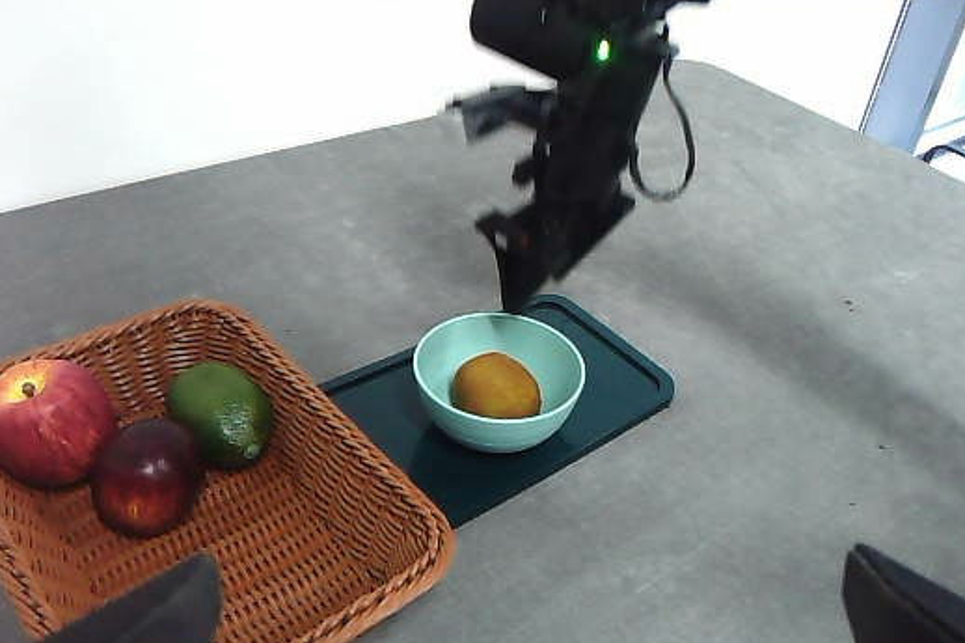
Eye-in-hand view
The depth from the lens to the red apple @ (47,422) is 48.5 cm.
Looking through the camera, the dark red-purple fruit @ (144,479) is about 47.5 cm away.
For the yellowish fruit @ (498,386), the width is 6.0 cm.
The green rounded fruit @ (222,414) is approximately 4.7 cm in width.
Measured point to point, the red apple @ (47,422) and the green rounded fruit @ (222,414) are 9.3 cm apart.
